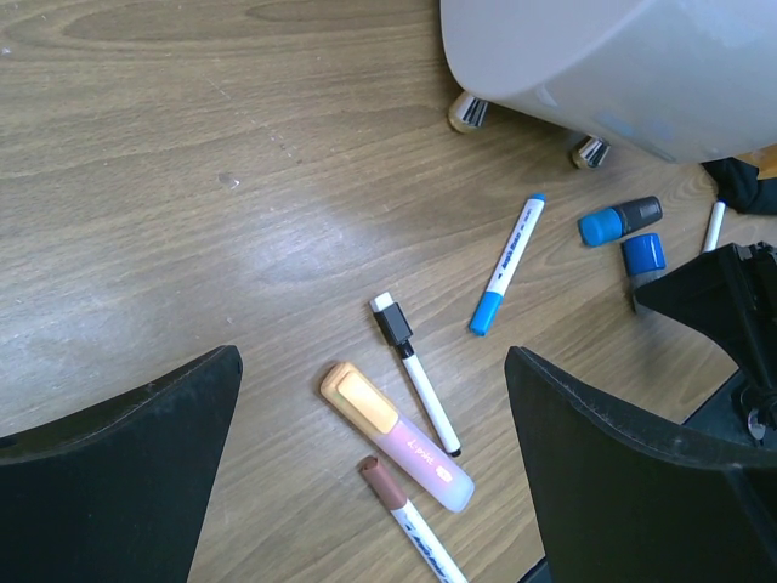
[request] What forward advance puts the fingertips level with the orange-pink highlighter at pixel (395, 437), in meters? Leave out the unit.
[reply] 0.030
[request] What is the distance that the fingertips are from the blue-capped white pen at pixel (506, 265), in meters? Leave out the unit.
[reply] 0.208
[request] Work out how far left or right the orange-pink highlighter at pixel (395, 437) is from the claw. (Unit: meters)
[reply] 0.008 right
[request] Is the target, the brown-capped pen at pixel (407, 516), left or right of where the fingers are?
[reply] right
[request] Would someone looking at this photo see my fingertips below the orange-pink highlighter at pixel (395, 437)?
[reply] no
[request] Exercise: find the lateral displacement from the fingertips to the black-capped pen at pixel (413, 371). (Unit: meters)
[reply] 0.020 right
